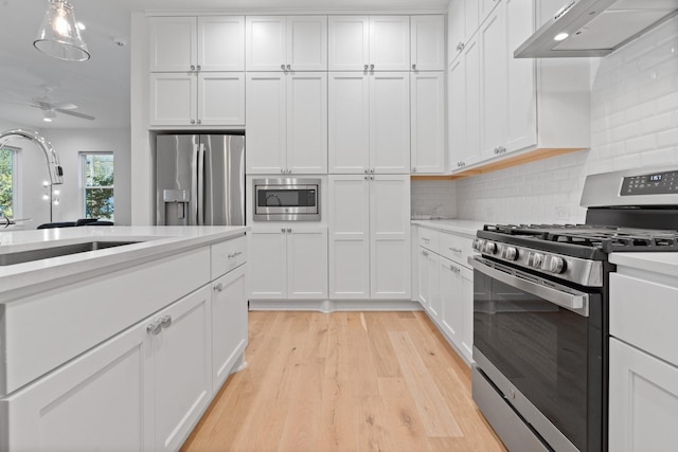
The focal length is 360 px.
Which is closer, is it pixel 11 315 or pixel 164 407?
pixel 11 315

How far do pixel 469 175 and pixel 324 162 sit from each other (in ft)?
4.64

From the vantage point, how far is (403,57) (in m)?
3.50

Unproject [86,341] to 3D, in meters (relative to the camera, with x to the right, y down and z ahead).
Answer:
(-0.59, 0.27, 0.84)

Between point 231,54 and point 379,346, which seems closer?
point 379,346

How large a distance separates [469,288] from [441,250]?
0.60m

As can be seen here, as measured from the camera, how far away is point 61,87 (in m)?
5.71

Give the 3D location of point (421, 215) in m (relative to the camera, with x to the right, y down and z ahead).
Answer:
(0.90, -0.12, 3.95)

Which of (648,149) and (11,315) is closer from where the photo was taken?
(11,315)

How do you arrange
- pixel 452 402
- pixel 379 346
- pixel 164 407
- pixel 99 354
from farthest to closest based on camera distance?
1. pixel 379 346
2. pixel 452 402
3. pixel 164 407
4. pixel 99 354

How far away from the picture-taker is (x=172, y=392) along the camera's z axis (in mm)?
1272

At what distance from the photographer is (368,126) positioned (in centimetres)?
350

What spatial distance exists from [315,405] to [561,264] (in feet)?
4.43

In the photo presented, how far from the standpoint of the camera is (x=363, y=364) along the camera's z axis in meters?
2.31

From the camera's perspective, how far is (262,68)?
137 inches

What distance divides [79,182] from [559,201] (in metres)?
9.57

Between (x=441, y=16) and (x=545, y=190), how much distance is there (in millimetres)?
2169

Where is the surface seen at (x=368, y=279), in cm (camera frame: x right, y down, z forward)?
(28, 53, 351)

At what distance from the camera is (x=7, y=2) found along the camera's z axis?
3.34 metres

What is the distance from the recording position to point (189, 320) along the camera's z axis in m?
1.42

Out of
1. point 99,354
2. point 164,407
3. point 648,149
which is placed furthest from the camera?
point 648,149

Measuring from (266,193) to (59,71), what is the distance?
13.0 feet

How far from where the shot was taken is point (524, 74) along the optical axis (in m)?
2.02
